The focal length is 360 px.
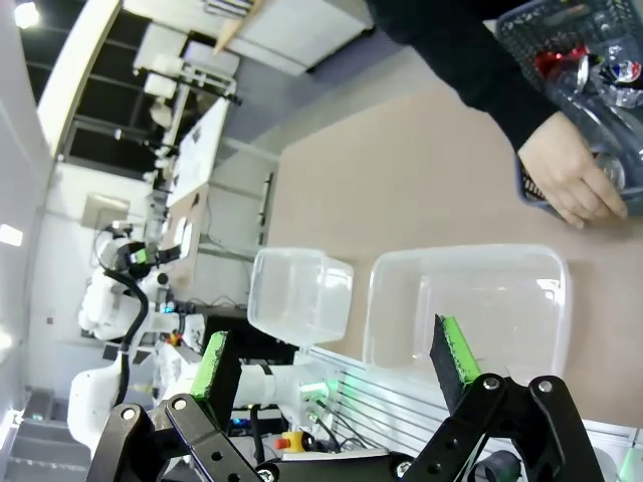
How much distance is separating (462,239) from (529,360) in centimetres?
23.1

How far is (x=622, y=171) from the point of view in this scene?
360 millimetres

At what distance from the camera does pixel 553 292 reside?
17.10 inches

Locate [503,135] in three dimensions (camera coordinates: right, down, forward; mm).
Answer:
(304, -189, 538)

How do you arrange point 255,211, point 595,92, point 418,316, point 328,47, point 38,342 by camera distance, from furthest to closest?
point 38,342, point 255,211, point 328,47, point 418,316, point 595,92

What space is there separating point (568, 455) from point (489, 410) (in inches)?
1.07

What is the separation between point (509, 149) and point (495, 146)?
0.029m

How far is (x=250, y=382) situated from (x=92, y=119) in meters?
5.160

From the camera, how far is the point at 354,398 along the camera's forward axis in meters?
0.916

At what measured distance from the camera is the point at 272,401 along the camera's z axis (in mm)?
936

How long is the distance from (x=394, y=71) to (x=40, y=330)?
211.35 inches

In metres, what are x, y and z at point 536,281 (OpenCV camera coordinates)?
(0.308, 0.048, 0.460)

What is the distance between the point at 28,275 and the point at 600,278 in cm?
569.0

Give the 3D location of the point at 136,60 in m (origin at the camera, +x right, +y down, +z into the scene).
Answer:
(-2.716, -2.741, 4.344)

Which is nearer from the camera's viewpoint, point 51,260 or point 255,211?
point 255,211

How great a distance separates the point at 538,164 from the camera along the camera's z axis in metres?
0.340

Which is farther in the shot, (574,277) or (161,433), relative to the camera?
(574,277)

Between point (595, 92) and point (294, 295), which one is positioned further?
point (294, 295)

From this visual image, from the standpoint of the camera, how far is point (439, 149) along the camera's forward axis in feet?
2.136

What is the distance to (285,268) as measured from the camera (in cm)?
104.8

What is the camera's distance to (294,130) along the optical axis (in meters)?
3.131

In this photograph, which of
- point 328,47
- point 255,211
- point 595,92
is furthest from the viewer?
point 255,211

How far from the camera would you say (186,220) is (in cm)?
201.1
